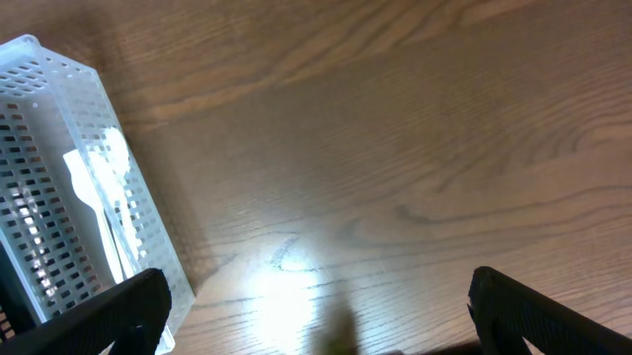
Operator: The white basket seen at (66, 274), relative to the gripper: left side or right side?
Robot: Left.
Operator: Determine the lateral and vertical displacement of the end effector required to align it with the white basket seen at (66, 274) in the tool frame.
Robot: Left 289 millimeters, then down 187 millimeters.
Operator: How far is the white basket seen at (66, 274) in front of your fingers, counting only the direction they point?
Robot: 215 millimeters.
